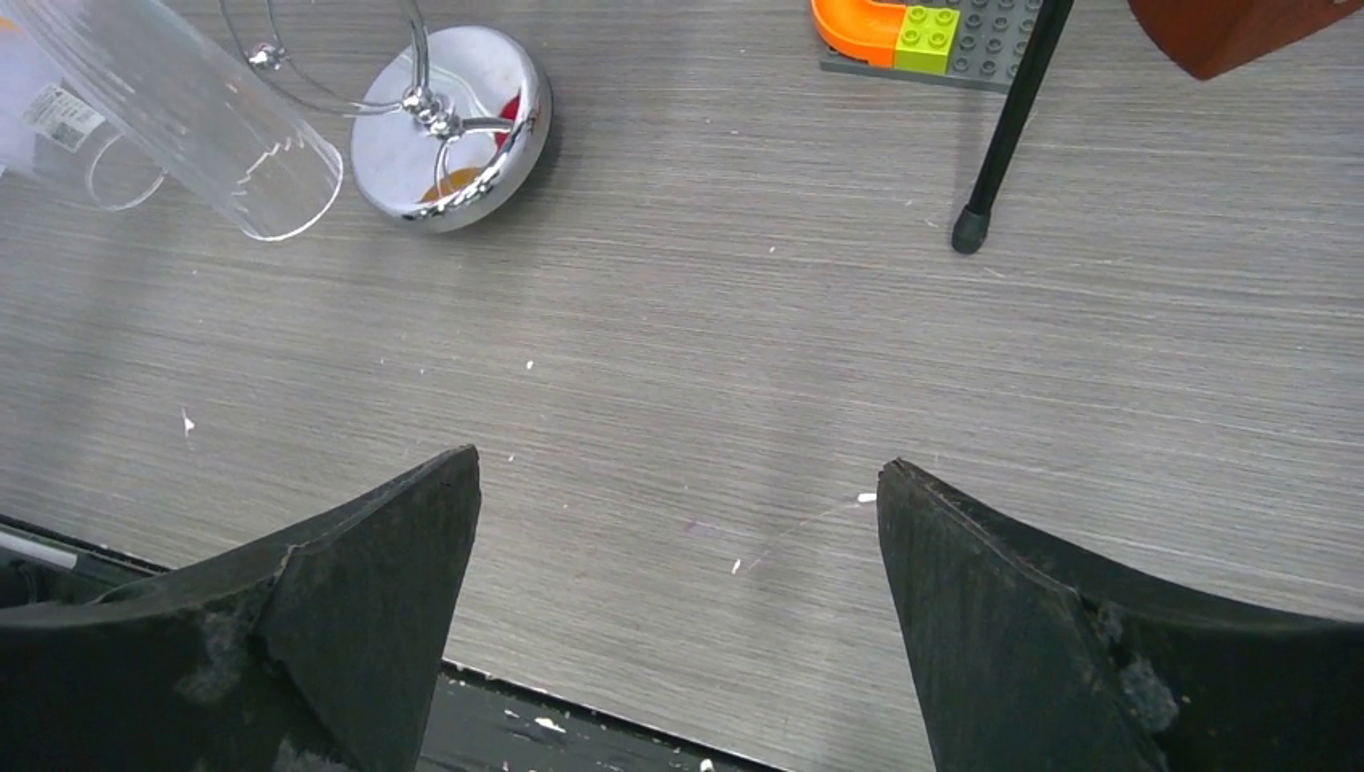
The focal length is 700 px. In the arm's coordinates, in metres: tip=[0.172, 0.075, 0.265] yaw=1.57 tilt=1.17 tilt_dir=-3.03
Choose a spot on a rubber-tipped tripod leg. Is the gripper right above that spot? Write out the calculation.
Rubber-tipped tripod leg: at (973, 224)
Where the gripper would land: (797, 539)
Offset right in the picture ≈ 0.108 m
Offset up in the picture ≈ 0.172 m
Picture right, in the arm's axes = (cos(yaw), sin(yaw)) = (cos(1.57), sin(1.57)) = (0.001, 1.000)
Picture up, in the arm's axes = (-sin(yaw), cos(yaw)) = (-1.000, 0.001)
Move = offset right × picture right + offset up × picture up = 0.108 × (0.001, 1.000) + 0.172 × (-1.000, 0.001) = (-0.172, 0.108) m
Goal = tip + move = (0.172, 0.075) + (-0.172, 0.108) = (0.000, 0.183) m
Length of the move = √((-0.172)² + 0.108²) = 0.203 m
Lined up (within 0.02 m)? 0.203 ≥ 0.02, so no
